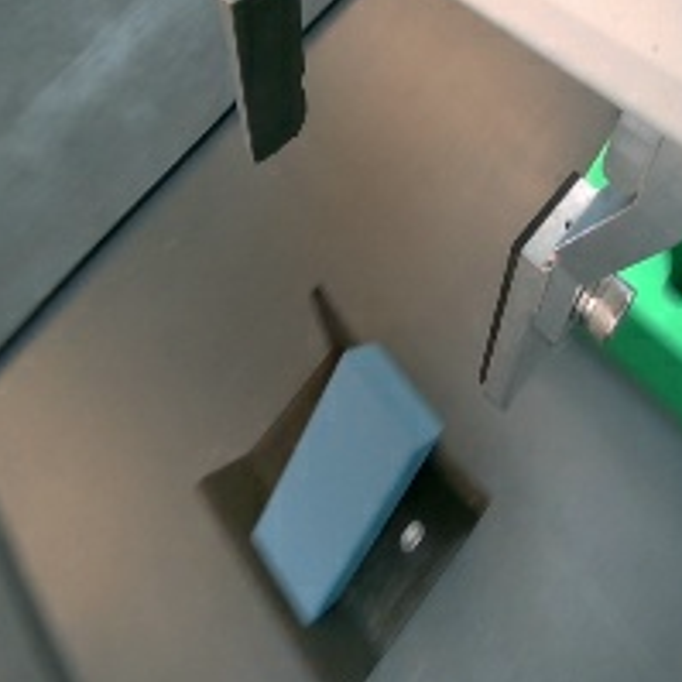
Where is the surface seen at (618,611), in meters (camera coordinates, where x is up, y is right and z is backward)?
(-0.112, 0.152, -0.288)

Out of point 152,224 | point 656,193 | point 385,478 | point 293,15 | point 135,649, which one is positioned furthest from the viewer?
point 152,224

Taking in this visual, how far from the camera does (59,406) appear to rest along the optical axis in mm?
368

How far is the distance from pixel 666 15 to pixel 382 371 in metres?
0.20

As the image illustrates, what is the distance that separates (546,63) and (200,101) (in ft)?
0.84

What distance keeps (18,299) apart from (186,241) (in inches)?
4.71

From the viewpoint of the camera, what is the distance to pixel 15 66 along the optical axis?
14.04 inches

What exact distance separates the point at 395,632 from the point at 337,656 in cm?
3.7

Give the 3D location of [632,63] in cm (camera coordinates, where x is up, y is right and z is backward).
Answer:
(2.8, 3.8, -6.9)

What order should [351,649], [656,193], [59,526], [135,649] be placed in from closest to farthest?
[656,193], [351,649], [135,649], [59,526]

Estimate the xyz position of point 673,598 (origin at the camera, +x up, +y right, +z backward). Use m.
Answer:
(-0.106, 0.182, -0.286)

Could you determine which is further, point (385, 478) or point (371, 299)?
point (371, 299)

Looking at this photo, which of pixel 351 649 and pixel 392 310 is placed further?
pixel 392 310

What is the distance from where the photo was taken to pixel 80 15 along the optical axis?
36.4 cm

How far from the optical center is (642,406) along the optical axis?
0.32 meters

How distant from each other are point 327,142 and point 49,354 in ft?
0.75

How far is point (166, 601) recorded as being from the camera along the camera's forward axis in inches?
12.74

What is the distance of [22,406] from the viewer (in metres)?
0.37

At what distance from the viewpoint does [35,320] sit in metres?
0.39

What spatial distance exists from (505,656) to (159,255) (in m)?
0.30

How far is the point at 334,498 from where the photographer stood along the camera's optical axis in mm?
262

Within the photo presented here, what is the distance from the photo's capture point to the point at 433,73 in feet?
1.31

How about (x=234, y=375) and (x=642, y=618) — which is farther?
(x=234, y=375)
